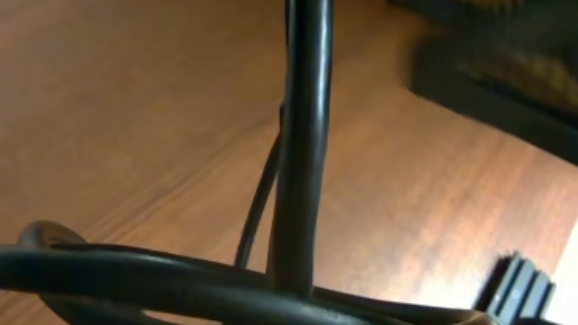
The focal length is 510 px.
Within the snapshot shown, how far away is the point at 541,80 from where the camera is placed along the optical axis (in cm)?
13.5

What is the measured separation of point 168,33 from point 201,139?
0.546 ft

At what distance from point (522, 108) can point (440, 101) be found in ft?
0.073

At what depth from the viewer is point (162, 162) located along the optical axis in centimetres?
55.0

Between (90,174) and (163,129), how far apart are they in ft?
0.312

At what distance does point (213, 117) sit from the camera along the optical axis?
59.9 cm

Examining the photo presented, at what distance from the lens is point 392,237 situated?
58.1cm

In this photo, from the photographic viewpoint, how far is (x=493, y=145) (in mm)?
709

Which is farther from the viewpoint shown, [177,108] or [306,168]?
[177,108]

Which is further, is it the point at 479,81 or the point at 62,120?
the point at 62,120

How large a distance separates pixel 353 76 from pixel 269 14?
152mm

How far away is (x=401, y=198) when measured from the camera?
24.19 inches

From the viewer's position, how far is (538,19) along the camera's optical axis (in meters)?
0.129

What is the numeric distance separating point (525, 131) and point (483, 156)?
1.932 ft

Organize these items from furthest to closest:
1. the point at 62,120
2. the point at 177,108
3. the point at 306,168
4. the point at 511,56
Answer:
the point at 177,108 → the point at 62,120 → the point at 511,56 → the point at 306,168

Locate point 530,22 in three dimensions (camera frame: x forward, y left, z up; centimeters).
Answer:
(13.0, -6.3, 3.7)

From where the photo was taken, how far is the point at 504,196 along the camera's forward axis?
662mm

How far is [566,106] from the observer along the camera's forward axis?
135 mm

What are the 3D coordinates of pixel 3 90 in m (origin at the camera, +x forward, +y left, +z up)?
(0.541, 0.306, 0.077)

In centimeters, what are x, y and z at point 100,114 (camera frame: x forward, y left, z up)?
(55.9, 20.8, 5.3)

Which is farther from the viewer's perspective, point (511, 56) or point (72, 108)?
point (72, 108)

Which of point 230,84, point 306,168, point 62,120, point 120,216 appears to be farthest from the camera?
point 230,84

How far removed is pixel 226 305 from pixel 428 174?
23.57 inches
